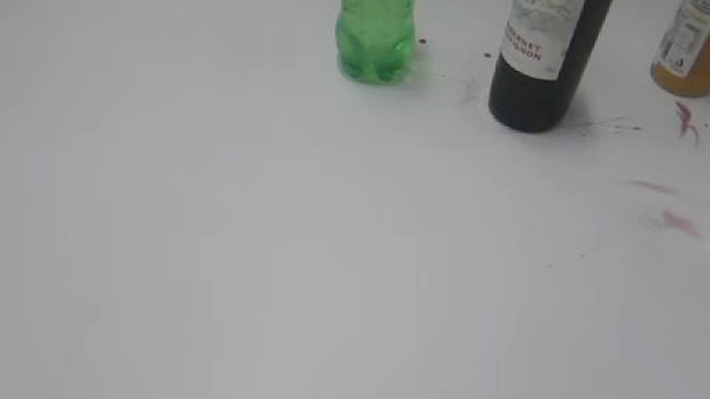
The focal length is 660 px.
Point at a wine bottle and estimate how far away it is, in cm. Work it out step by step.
Position in the image: (557, 10)
Endpoints: (507, 29), (586, 60)
Apparent size = √((586 - 507)² + (60 - 29)²) = 85 px
Actual size ≈ 5.6 cm
Depth = focal length · actual size / apparent size = 660 · 5.6 / 85 = 43.5 cm
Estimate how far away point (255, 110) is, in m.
0.486
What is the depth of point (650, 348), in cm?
37.4
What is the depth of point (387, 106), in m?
0.501
